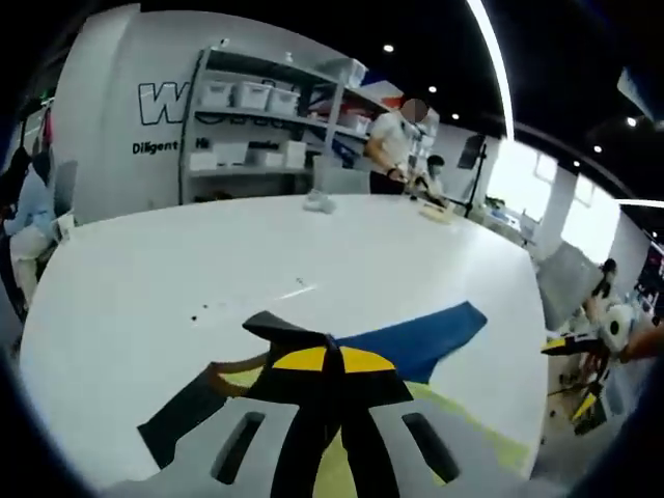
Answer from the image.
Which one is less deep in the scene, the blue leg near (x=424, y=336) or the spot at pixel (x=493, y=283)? blue leg near (x=424, y=336)
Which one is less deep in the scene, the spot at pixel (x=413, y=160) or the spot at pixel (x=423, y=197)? spot at pixel (x=423, y=197)
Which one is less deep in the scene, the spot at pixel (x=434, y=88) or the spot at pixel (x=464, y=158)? spot at pixel (x=464, y=158)
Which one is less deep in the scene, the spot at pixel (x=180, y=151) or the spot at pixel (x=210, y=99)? spot at pixel (x=210, y=99)
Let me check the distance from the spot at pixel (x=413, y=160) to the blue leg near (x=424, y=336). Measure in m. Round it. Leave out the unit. 4.3
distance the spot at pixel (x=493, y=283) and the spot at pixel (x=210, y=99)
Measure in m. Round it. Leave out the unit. 2.2
